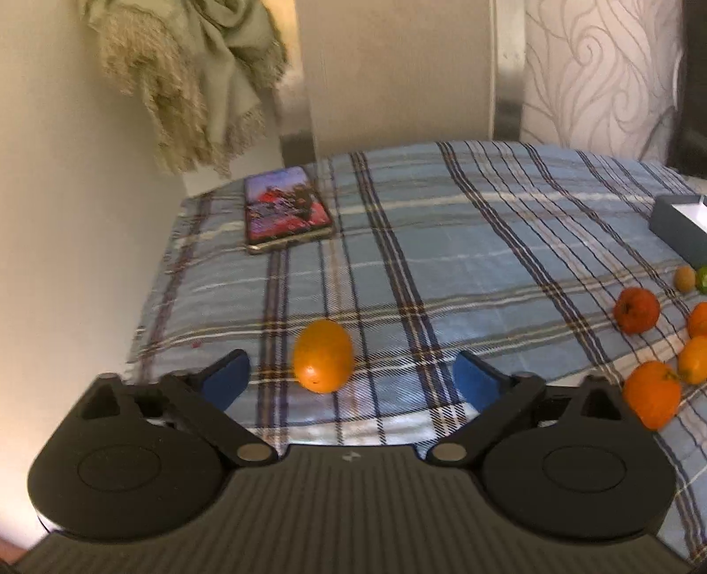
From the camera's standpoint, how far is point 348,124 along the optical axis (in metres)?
0.456

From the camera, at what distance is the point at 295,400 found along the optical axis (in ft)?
0.526

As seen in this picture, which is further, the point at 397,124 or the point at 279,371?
the point at 397,124

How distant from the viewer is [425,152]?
1.199ft

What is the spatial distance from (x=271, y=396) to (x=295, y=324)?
2.05 inches

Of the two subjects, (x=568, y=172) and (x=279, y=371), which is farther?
(x=568, y=172)

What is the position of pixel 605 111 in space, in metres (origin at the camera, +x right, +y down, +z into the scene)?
(0.532, -0.349, 0.473)

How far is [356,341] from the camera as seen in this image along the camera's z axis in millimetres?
189

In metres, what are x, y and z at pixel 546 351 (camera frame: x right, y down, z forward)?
(0.114, 0.044, 0.167)

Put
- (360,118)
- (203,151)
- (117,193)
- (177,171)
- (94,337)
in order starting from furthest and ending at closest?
(360,118), (177,171), (203,151), (117,193), (94,337)

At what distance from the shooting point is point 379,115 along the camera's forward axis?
0.451 meters

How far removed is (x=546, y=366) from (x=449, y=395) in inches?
2.44

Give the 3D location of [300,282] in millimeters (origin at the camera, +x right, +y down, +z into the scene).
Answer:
(-37, 4, 234)

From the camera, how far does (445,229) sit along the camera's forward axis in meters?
0.273

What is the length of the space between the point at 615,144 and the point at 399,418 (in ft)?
2.528

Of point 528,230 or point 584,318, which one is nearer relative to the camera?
point 584,318

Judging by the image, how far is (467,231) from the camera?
26.9cm

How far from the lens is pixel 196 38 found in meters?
0.247

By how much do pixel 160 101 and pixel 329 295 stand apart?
0.928 feet

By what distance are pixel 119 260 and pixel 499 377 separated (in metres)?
0.353

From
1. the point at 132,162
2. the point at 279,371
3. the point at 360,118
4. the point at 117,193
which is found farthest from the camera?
the point at 360,118

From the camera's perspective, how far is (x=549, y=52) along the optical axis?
0.411 meters

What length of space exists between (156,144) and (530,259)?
0.424m
